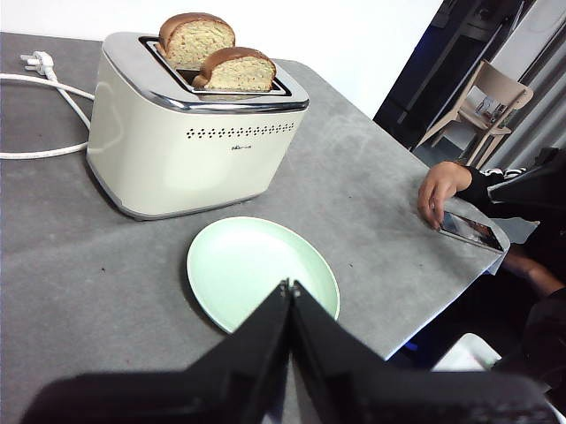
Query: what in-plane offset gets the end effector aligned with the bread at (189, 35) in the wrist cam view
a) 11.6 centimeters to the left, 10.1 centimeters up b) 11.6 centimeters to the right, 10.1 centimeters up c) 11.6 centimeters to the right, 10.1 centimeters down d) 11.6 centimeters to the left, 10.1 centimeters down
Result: a) 11.6 centimeters to the left, 10.1 centimeters up
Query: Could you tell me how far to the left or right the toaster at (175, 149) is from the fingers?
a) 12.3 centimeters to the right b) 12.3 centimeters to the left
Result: b) 12.3 centimeters to the left
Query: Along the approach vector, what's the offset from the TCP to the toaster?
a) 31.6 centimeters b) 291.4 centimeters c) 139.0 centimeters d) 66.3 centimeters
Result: a) 31.6 centimeters
